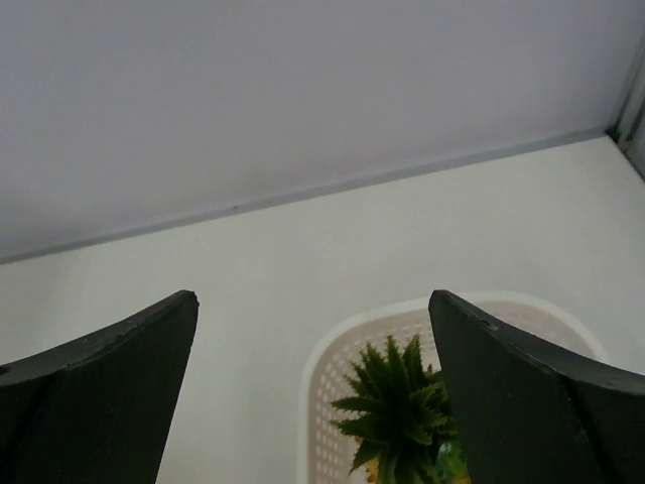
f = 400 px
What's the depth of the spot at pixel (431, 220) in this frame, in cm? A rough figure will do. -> about 51 cm
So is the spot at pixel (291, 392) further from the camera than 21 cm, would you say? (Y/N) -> Y
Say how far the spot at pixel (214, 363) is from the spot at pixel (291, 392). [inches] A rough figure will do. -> about 4 in
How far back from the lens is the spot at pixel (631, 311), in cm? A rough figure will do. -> about 38 cm
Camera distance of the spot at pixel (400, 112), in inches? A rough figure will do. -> about 20 in
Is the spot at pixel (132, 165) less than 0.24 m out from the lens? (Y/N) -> N
